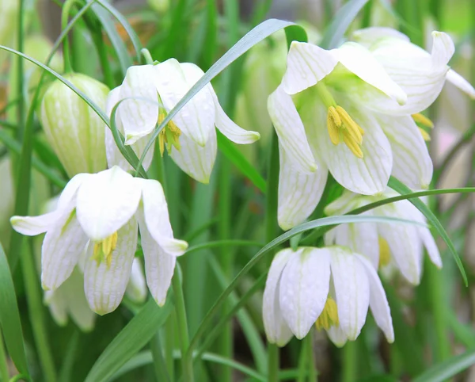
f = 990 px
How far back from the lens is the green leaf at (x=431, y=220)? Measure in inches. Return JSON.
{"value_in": 11.0}
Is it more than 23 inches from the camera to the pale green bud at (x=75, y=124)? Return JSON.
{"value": false}
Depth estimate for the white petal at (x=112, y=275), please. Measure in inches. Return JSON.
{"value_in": 10.8}
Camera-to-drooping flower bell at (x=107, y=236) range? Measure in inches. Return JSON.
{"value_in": 10.0}
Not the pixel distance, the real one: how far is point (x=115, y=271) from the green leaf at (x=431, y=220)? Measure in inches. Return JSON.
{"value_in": 3.5}
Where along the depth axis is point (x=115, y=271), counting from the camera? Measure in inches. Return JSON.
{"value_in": 10.9}
